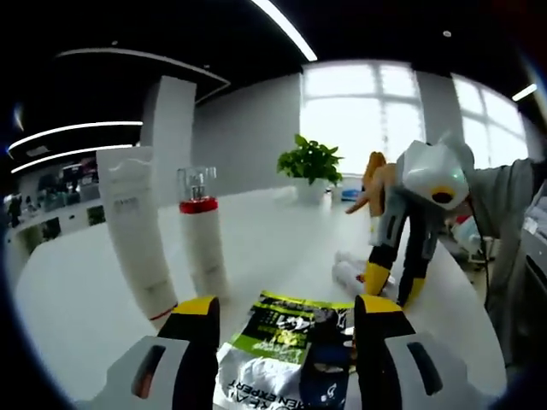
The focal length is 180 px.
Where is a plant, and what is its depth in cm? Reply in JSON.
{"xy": [312, 161], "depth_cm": 93.5}
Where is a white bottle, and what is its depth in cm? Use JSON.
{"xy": [198, 205], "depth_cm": 17.5}
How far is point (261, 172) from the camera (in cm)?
286.8
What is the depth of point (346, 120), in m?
2.161
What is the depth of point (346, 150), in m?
2.269
